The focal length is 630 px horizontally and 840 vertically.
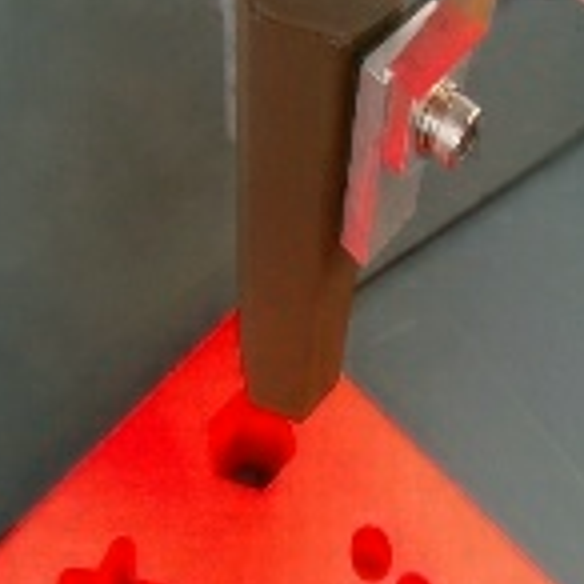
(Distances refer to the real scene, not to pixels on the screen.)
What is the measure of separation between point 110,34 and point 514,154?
0.25 metres

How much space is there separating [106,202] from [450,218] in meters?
0.20

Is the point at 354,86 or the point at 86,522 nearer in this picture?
the point at 354,86

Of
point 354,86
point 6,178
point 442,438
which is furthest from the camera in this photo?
point 442,438

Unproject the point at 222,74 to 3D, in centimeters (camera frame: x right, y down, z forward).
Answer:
(-3.4, -8.0, 30.6)

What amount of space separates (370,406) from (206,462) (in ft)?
0.23

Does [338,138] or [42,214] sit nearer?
[338,138]

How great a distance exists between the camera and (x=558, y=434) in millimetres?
317

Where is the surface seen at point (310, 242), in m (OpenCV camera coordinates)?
(0.004, -0.008, 0.142)

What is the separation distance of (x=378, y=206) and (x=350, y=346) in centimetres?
21.2

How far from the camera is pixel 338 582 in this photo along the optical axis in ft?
0.74

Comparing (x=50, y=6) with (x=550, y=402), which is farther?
(x=550, y=402)

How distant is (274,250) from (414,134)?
0.05 m

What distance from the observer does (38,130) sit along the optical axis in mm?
270

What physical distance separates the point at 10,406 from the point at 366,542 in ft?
0.52

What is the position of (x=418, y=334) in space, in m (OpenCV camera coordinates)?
(0.069, 0.017, 0.344)

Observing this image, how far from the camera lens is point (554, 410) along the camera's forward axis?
1.060ft

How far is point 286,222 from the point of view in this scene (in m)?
0.14

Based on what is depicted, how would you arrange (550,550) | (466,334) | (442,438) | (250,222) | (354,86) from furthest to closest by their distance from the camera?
(466,334) > (442,438) > (550,550) > (250,222) > (354,86)

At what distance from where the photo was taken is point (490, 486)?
11.84 inches

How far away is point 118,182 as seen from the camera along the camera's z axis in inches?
11.27

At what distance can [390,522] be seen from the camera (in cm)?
23.7

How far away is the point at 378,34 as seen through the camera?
11.6 cm
